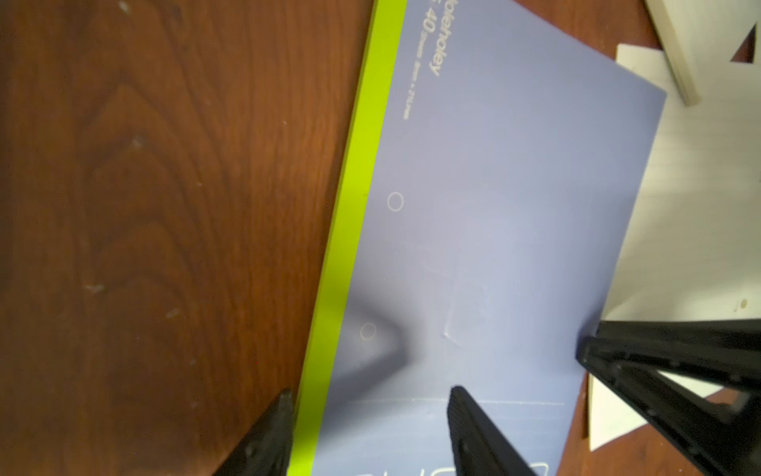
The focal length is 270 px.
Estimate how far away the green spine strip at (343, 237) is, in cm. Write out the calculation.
True size ~ 1.1 cm
Edges: (328, 234), (358, 240)
Apparent size = sqrt((358 - 328)**2 + (240 - 234)**2) = 31 px
Depth = focal length * true size / apparent size = 270 * 1.1 / 31 = 9.6 cm
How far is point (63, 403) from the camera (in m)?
0.08
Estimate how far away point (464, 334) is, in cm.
12.0
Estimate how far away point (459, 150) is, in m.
0.11
